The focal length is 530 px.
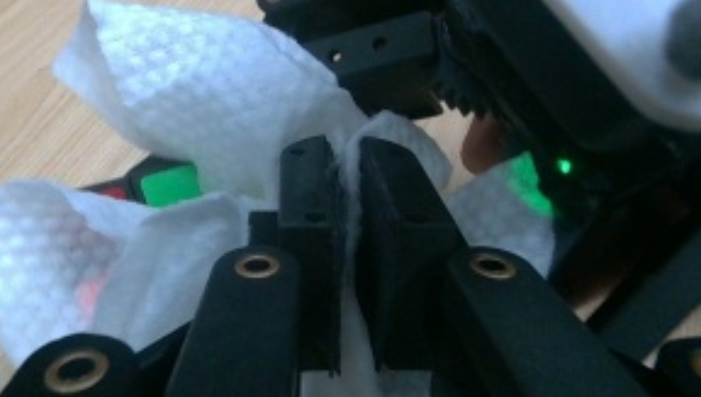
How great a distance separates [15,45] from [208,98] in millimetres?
224

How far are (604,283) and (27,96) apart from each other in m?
0.25

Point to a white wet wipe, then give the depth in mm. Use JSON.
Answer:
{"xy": [193, 93], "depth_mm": 87}

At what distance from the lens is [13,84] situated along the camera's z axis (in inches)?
9.21

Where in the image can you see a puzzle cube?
[166,183]

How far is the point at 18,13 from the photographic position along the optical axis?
0.26 m

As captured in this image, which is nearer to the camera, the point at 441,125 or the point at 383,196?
the point at 383,196

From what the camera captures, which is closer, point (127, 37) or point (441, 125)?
point (127, 37)

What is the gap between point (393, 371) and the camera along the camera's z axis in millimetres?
89

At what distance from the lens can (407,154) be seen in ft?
0.32

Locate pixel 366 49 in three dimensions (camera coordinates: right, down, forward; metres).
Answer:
(0.003, -0.031, 0.110)

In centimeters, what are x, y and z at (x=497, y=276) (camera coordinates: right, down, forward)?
(1.9, 1.0, 7.1)

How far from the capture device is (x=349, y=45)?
0.367ft

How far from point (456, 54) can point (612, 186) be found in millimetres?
38

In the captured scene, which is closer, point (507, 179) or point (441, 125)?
point (507, 179)

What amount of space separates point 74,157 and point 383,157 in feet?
0.58

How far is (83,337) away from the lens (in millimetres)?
59

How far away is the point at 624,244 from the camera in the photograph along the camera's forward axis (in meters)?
0.09

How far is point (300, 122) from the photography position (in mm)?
98
